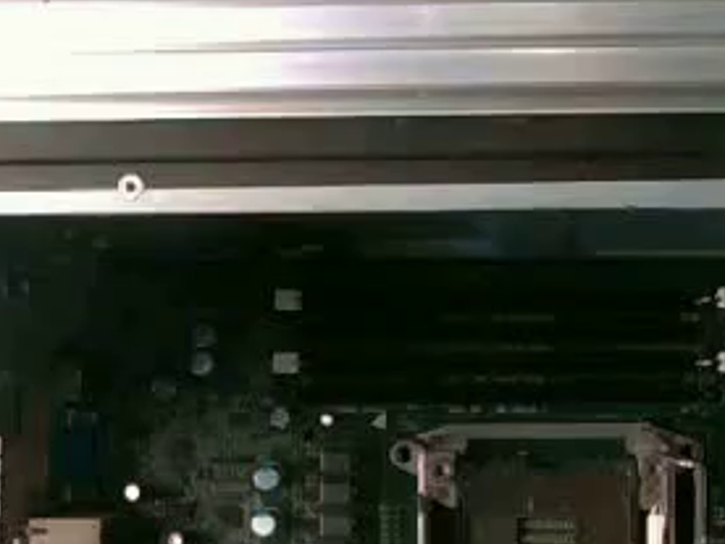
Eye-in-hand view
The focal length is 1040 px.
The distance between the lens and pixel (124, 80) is 397 mm.
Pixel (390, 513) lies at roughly 344 mm from the camera.
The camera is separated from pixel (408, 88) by 377 mm.
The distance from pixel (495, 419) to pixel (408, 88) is 123 mm.
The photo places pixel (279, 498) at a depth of 351 mm.
